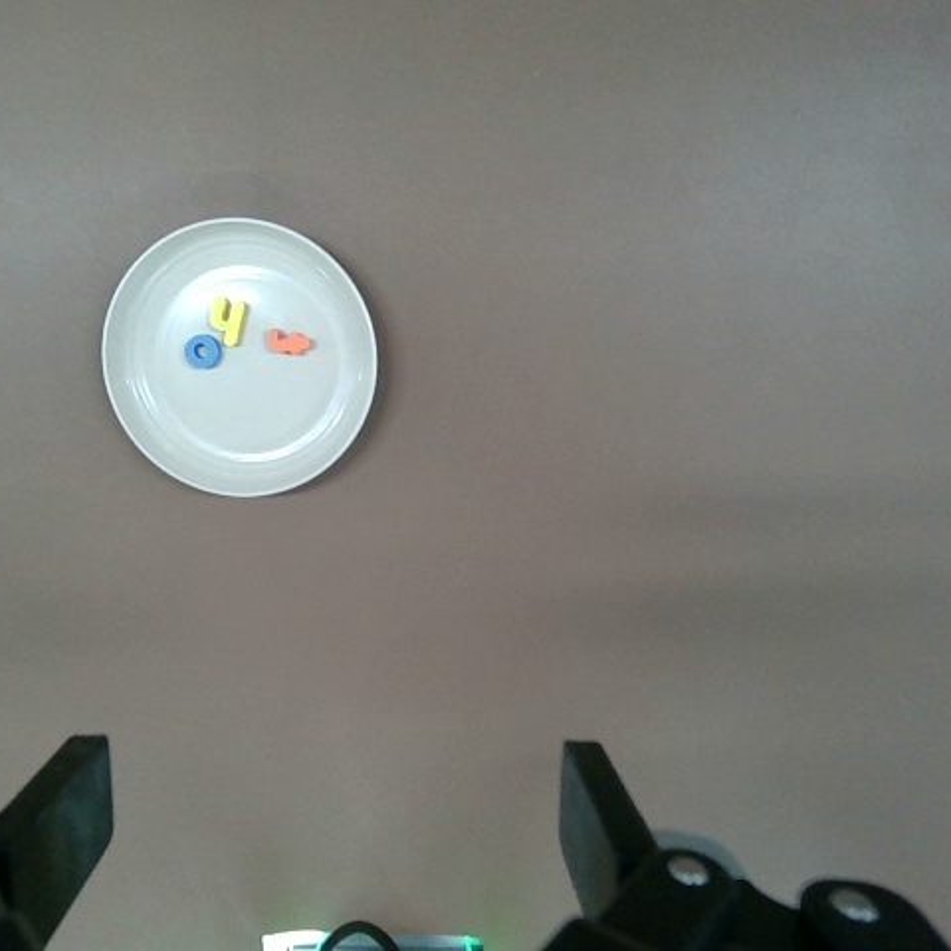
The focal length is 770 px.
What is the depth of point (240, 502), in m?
0.597
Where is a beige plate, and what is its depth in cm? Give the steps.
Position in the image: (250, 446)
Endpoints: (240, 218), (240, 498)
Span in the image = 498 - 218 = 280 px
True span ~ 20.0 cm
Distance = focal length * true span / span in the image = 770 * 20.0 / 280 = 55.0 cm
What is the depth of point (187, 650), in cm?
62.6
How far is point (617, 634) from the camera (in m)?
0.607
